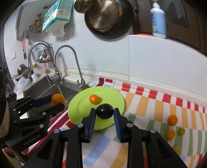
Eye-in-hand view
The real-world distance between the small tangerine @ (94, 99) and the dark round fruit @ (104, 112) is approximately 186 millimetres.
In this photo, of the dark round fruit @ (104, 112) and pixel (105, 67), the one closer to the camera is the dark round fruit @ (104, 112).
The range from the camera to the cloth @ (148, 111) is 260 millimetres.
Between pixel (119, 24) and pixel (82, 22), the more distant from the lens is pixel (82, 22).
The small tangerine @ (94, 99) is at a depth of 298 millimetres.
